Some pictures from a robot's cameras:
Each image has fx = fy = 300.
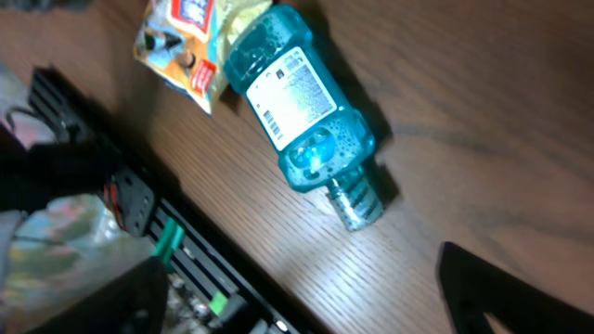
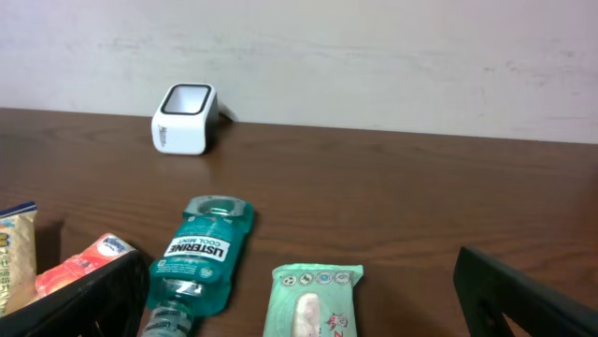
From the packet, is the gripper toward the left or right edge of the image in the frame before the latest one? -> Right
